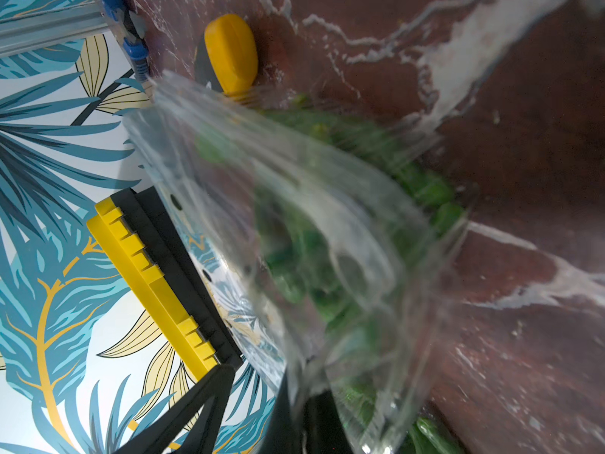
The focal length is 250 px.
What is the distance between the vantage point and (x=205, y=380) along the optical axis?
13.1cm

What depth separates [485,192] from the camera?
7.6cm

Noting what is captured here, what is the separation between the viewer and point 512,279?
8.4 centimetres

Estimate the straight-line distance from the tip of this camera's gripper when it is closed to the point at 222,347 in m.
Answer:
0.43

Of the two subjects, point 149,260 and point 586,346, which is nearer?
point 586,346

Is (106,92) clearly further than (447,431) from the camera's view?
Yes

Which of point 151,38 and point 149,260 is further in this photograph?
point 149,260

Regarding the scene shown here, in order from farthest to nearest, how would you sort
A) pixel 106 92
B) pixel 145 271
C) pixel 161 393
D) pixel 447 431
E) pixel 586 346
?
pixel 161 393, pixel 106 92, pixel 145 271, pixel 447 431, pixel 586 346

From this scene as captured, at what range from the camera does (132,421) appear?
0.59 m

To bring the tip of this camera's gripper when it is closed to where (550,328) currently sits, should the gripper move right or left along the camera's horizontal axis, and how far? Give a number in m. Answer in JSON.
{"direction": "right", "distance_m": 0.079}

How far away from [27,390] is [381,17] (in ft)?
2.56

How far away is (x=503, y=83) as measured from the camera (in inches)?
2.36

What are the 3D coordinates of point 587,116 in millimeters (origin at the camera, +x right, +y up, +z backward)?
(59, 21, -52)

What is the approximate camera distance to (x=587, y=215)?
0.06 meters

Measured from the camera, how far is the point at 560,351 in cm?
8.3

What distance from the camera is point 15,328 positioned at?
47.7 cm

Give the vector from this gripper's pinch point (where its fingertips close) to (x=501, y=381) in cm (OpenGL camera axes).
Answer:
(8.6, -1.3, -1.6)

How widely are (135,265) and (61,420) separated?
1.329 ft

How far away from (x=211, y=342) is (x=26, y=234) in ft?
1.29

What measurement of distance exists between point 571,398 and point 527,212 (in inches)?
2.73

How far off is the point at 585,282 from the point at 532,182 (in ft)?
0.10

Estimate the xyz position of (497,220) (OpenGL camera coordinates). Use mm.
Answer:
(60, 2, -78)

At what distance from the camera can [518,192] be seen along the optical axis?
0.228 feet

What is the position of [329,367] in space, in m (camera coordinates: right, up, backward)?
(0.009, -0.042, -0.083)

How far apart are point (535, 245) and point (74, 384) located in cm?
76.4

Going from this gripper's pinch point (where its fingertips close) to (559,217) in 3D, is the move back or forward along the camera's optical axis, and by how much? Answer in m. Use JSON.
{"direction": "back", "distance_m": 0.031}

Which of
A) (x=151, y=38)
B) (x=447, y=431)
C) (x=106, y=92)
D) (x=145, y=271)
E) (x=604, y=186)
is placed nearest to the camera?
(x=604, y=186)
